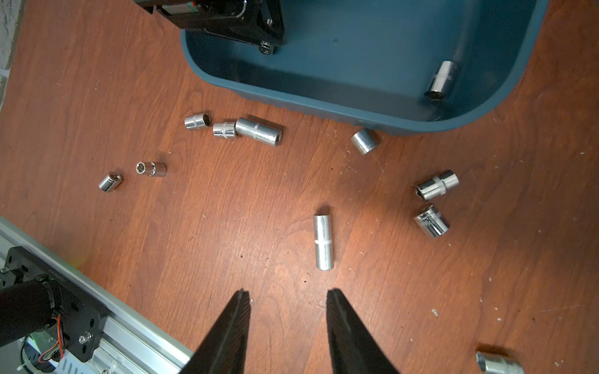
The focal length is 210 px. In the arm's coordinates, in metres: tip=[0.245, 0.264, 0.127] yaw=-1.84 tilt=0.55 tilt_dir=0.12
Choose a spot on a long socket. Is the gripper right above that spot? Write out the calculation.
Long socket: pixel (323, 241)
Spot straight below the gripper: (319, 248)
Offset right in the image ≈ 0.004 m
Offset up in the image ≈ 0.006 m
Image right, in the arm's axes = (cos(yaw), sin(yaw)) = (cos(-1.84), sin(-1.84)) = (-0.266, -0.964)
Image up, in the arm's axes = (-sin(yaw), cos(yaw)) = (0.964, -0.266)
Move = offset right * image right + offset up * image up = 0.004 * (-0.266, -0.964) + 0.006 * (0.964, -0.266) = (0.005, -0.005) m
New position = tip + move = (0.245, 0.264) + (0.005, -0.005) = (0.250, 0.259) m
Distance to move = sqrt(0.005^2 + (-0.005)^2) = 0.007 m
Lined up (within 0.02 m)? 0.007 < 0.02, so yes
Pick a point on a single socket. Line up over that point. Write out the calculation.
Single socket: pixel (365, 141)
Spot straight below the gripper: (319, 248)
Offset right in the image ≈ 0.042 m
Offset up in the image ≈ 0.092 m
Image right, in the arm's axes = (cos(yaw), sin(yaw)) = (cos(-1.84), sin(-1.84)) = (-0.266, -0.964)
Image up, in the arm's axes = (-sin(yaw), cos(yaw)) = (0.964, -0.266)
Move = offset right * image right + offset up * image up = 0.042 * (-0.266, -0.964) + 0.092 * (0.964, -0.266) = (0.078, -0.065) m
New position = tip + move = (0.245, 0.264) + (0.078, -0.065) = (0.323, 0.199) m
Distance to move = sqrt(0.078^2 + (-0.065)^2) = 0.102 m
Lined up to begin with (within 0.02 m)? 0.102 >= 0.02, so no
